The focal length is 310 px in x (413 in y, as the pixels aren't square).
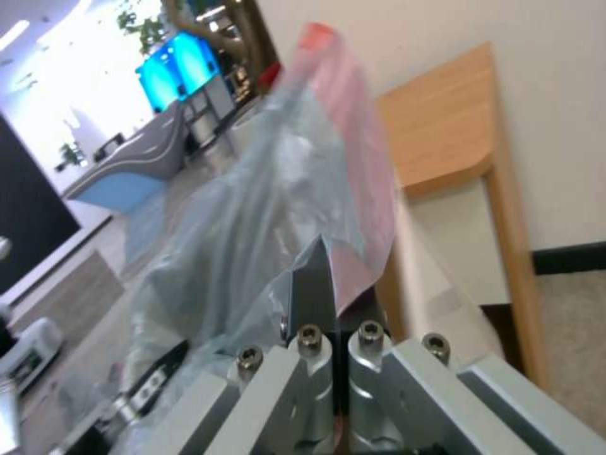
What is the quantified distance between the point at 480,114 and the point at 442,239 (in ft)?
0.413

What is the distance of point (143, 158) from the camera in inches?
201.04

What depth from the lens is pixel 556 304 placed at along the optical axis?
2.184 feet

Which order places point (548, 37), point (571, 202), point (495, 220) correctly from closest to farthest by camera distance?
point (495, 220) < point (548, 37) < point (571, 202)

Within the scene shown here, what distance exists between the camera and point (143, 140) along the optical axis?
202.34 inches

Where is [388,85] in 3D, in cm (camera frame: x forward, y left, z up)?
(66.8, -18.5, 23.4)

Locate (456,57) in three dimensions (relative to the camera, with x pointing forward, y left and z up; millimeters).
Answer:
(591, -296, 249)

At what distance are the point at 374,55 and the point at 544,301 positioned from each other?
1.841ft

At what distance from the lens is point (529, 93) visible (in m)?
0.576

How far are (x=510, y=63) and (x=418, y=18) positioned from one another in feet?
0.598

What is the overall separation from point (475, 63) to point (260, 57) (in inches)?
32.95

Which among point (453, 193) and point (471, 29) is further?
point (471, 29)

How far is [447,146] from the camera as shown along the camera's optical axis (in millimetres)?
370

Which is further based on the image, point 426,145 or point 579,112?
point 579,112

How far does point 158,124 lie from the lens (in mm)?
5310

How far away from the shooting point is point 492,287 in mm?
392

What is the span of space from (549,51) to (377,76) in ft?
1.002

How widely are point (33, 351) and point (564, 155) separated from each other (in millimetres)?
2633

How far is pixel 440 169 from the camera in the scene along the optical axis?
13.53 inches

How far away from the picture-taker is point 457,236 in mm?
376

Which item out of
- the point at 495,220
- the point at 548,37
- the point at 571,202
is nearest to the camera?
the point at 495,220

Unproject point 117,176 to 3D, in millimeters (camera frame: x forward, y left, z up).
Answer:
(4971, 3055, 632)

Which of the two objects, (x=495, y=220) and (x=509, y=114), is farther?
(x=509, y=114)
